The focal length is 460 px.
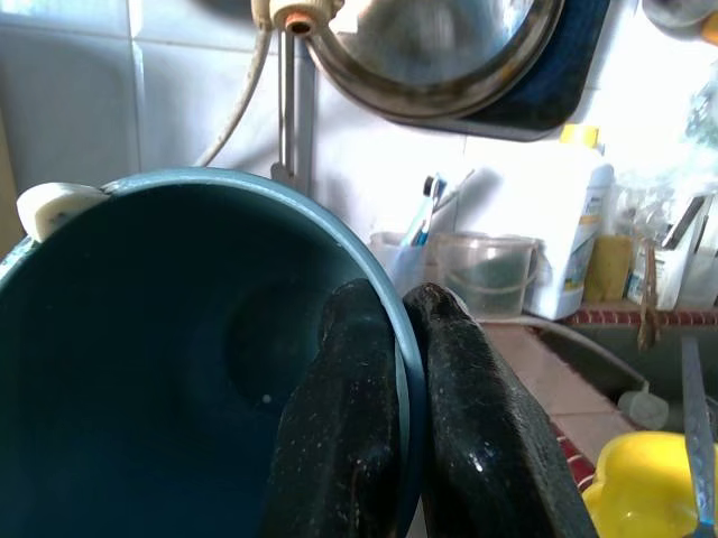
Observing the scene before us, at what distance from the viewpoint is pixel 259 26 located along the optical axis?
344 mm

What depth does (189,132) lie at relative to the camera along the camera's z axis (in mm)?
498

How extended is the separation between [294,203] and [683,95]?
25.96 inches

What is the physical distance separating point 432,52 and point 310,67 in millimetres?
139

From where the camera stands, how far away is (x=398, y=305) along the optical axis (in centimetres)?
7.0

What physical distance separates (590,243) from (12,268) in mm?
572

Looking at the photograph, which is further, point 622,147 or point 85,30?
point 622,147

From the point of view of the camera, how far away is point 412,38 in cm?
44.3

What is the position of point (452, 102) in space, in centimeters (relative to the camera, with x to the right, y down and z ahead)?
(9.6, -17.8, 48.2)

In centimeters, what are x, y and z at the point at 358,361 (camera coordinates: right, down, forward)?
(-0.1, 1.3, 6.4)

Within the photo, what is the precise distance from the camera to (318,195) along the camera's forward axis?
54.4 cm

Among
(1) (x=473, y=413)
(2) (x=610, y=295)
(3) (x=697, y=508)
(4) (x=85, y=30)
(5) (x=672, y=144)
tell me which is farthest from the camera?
(2) (x=610, y=295)

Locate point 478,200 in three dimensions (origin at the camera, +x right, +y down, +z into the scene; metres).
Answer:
(0.149, -0.089, 0.583)

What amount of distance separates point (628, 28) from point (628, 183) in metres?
0.188

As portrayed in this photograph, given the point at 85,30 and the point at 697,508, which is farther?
the point at 85,30

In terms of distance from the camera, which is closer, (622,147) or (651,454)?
(651,454)

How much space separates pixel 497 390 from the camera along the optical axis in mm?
61

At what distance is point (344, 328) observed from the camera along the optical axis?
0.071 m

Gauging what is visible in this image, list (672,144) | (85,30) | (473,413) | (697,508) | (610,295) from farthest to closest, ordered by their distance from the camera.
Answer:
(610,295)
(672,144)
(85,30)
(697,508)
(473,413)

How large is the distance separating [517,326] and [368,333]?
0.484 m

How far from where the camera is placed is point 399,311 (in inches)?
2.76

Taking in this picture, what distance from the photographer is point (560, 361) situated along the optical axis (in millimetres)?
451

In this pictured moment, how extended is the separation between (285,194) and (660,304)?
2.218ft
